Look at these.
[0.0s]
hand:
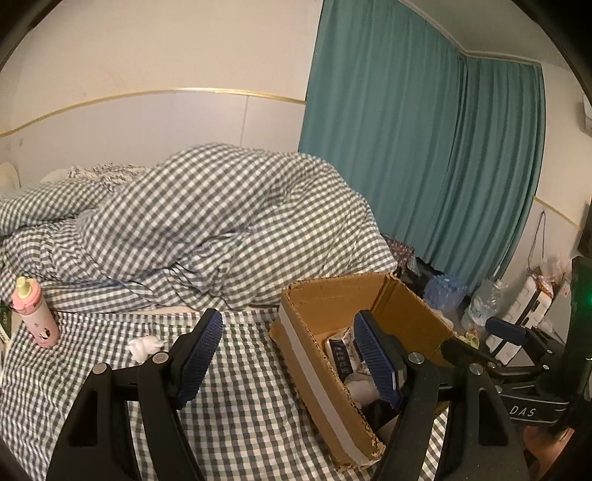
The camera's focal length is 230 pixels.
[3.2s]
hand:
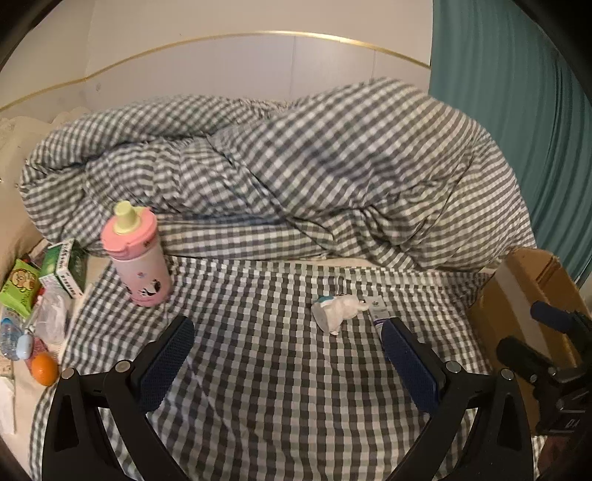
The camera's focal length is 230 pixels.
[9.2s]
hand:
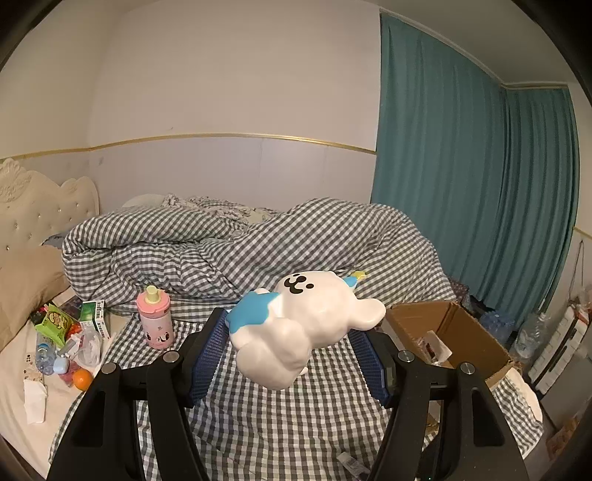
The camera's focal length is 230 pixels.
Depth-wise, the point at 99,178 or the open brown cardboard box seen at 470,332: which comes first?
the open brown cardboard box seen at 470,332

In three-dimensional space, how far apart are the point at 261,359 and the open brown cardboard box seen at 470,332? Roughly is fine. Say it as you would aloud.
twenty-three inches

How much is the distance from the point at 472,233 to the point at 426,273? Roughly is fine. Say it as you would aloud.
sixty-five inches

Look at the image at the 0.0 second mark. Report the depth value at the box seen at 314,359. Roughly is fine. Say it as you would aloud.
ten inches

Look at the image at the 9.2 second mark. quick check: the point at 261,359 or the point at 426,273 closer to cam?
the point at 261,359

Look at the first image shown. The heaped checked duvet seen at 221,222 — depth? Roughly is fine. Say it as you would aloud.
seventeen inches

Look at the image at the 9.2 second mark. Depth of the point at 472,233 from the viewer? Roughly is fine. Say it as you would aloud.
sixty-four inches

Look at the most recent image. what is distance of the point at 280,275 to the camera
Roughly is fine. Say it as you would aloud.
twenty-three inches

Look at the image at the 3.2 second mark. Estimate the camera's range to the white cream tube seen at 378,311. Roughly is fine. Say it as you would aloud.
twelve inches

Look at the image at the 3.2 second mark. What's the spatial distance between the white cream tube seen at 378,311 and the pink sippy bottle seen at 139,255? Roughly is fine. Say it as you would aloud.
thirteen inches

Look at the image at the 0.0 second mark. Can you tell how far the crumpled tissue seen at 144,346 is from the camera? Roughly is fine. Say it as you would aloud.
thirteen inches

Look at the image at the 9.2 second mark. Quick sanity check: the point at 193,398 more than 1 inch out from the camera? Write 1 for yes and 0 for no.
1

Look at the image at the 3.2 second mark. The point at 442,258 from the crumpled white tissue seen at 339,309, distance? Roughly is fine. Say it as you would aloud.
nine inches

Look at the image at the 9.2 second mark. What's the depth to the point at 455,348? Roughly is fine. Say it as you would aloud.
seventeen inches

